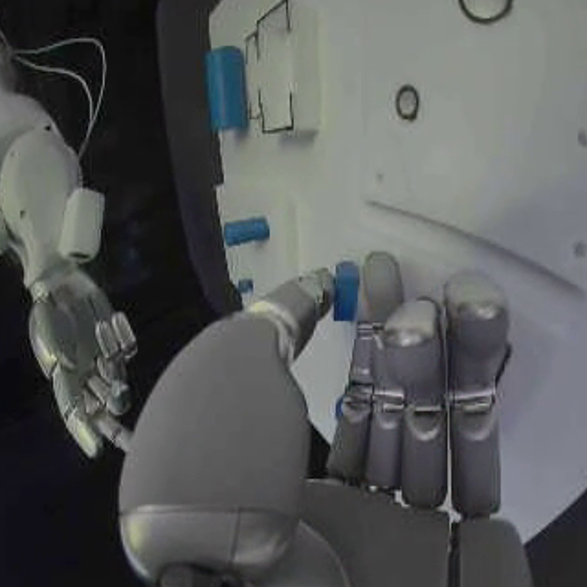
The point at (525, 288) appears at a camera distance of 7.3 cm.
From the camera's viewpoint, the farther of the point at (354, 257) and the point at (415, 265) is the point at (354, 257).
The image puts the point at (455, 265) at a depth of 9.8 cm.
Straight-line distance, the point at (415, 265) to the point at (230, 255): 23.6 cm.
